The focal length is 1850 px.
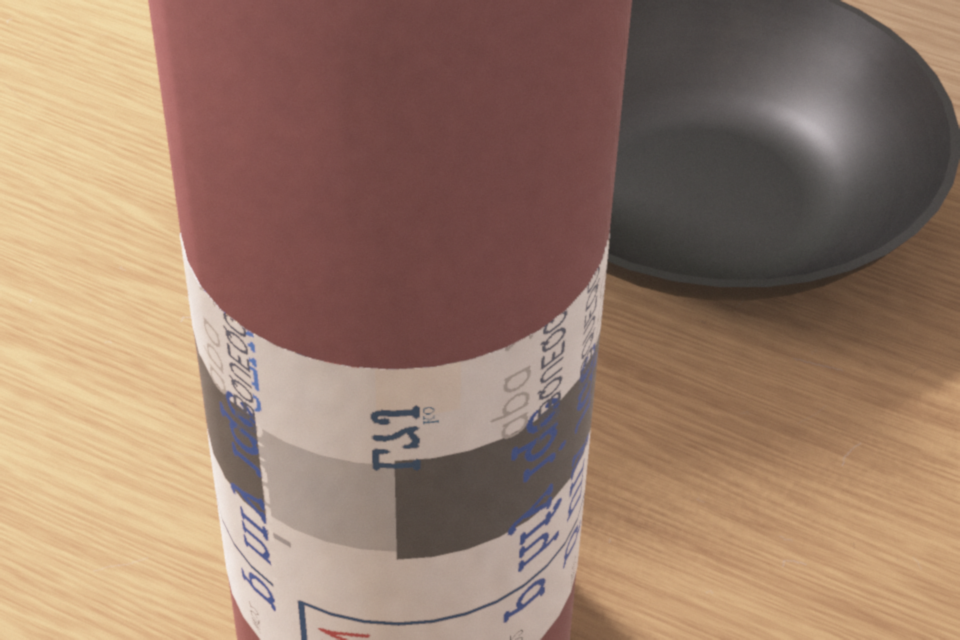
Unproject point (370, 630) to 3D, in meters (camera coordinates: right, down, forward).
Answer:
(-0.025, 0.070, 0.414)

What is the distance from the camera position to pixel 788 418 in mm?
546

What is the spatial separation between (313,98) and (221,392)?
98 millimetres

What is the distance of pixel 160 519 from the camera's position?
0.516 meters

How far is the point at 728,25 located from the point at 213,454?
0.296 meters

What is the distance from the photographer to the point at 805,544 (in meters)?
0.515

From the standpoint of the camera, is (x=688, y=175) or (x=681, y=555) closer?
(x=681, y=555)

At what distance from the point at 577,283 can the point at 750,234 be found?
244 mm

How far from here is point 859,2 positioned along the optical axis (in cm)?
205.9

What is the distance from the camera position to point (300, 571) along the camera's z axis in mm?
406

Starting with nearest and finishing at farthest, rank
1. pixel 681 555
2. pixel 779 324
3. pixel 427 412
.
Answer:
pixel 427 412
pixel 681 555
pixel 779 324

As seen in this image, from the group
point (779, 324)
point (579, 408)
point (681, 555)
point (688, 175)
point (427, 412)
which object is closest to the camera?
point (427, 412)

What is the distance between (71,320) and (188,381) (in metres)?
0.045

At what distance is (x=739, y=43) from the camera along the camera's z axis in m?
0.635

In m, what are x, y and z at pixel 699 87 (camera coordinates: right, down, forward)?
(0.075, -0.080, 0.635)

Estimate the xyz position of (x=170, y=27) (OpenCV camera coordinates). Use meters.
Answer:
(-0.053, -0.050, 0.315)

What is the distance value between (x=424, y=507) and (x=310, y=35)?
12.2 centimetres

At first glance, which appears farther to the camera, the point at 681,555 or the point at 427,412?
the point at 681,555

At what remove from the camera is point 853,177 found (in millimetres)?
605

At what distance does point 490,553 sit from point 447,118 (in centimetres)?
12.7

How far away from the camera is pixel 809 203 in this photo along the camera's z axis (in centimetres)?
60.3

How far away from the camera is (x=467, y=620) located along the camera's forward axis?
41.6 centimetres

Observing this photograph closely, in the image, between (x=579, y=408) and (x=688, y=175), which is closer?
(x=579, y=408)
